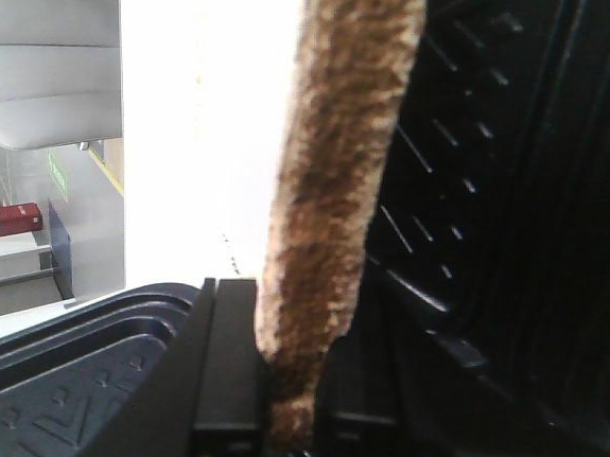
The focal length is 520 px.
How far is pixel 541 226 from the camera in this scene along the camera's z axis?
108mm

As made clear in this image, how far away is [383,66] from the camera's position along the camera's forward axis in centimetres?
6.8

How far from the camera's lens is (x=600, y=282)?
0.333 ft

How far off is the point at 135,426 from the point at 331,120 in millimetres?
49

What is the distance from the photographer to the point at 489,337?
12.2 centimetres

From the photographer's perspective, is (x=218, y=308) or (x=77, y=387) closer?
(x=218, y=308)

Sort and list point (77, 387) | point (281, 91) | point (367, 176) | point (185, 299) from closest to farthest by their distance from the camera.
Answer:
1. point (367, 176)
2. point (281, 91)
3. point (77, 387)
4. point (185, 299)

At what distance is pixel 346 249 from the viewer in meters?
0.080

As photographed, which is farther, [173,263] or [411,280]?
[173,263]

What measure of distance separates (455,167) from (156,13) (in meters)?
0.343

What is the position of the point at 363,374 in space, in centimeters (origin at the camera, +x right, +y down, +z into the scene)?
(0.9, 2.3, 8.5)

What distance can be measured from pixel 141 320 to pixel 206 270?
0.678 feet

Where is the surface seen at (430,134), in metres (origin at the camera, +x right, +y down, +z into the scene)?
(0.031, -0.023, 0.128)

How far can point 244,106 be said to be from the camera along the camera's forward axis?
173 millimetres

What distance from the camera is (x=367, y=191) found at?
0.249ft

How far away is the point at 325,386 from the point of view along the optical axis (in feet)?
0.276

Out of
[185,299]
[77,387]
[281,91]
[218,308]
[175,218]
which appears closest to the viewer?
[218,308]

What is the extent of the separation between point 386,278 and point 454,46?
0.213 feet

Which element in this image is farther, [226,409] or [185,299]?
[185,299]

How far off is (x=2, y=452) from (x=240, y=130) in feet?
0.382

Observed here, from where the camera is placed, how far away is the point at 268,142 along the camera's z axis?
14.9cm

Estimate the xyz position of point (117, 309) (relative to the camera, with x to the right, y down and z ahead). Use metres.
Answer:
(-0.068, 0.029, 0.189)

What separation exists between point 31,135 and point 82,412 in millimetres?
1112
